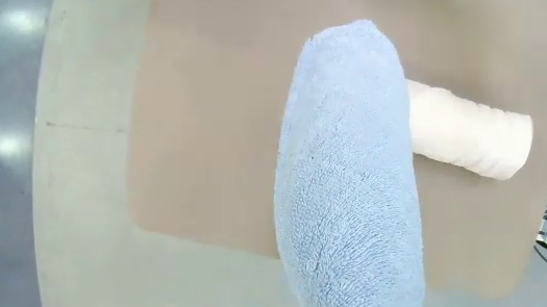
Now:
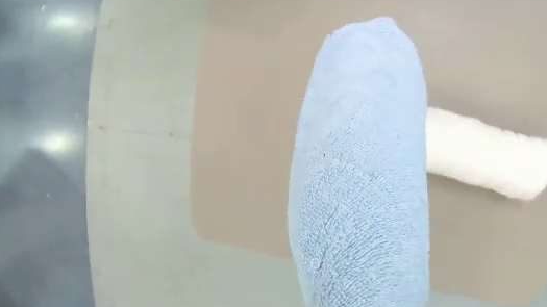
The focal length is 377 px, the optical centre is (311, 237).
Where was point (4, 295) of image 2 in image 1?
out of view
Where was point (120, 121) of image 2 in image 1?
[67, 116]
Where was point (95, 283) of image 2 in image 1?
[42, 288]
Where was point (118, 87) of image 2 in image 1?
[67, 81]
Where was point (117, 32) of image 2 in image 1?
[69, 23]
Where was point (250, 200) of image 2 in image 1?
[193, 184]
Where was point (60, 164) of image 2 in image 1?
[8, 162]
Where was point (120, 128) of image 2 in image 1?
[67, 123]
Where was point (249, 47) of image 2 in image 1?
[198, 14]
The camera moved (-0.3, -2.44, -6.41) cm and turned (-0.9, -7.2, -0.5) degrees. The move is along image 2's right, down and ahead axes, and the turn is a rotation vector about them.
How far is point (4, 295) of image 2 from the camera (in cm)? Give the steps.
Same point in image 1: out of view, so can't triangulate
Depth by eye ≈ 213.8 cm
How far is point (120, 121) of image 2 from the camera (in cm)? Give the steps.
Same point in image 1: (67, 116)
Lens distortion: too large to triangulate
Depth by eye ≈ 151.0 cm
